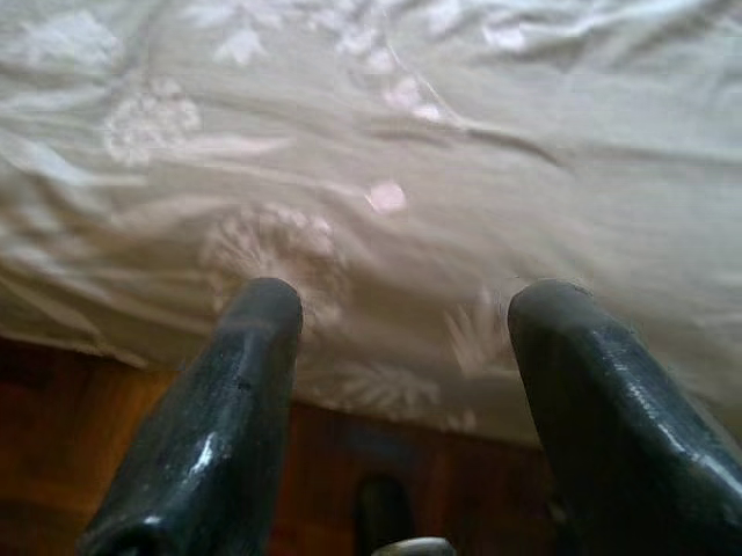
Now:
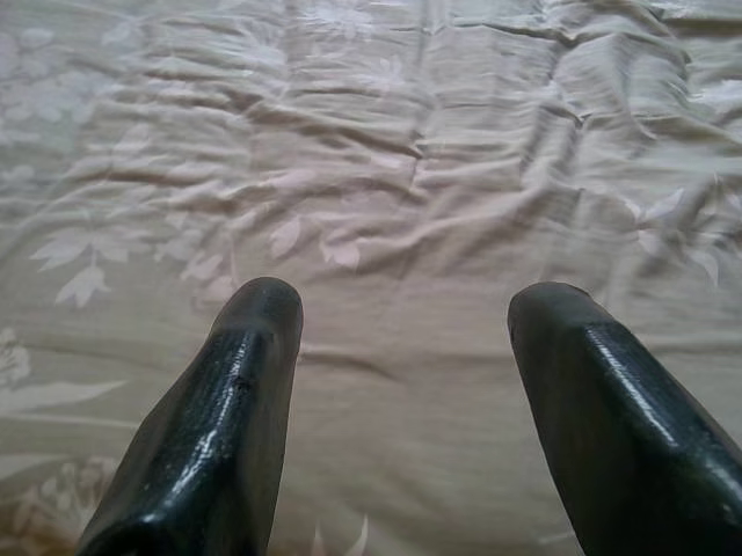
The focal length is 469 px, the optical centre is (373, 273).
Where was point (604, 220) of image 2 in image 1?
out of view
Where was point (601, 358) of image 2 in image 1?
on the gripper
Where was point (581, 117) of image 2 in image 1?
out of view
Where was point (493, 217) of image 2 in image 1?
[668, 14]
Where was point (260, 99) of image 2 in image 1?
out of view
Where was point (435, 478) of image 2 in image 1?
[601, 258]
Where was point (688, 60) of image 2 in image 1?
out of view
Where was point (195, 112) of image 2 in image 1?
out of view
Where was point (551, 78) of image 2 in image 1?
out of view
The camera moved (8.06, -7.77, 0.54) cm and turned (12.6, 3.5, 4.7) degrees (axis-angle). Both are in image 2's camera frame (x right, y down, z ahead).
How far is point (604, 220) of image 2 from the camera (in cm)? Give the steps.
Same point in image 1: out of view, so can't triangulate
Depth by eye ~ 37.4 cm
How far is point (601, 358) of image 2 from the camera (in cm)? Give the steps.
Same point in image 1: it moves with the camera, so can't triangulate
Depth by eye ~ 6.7 cm
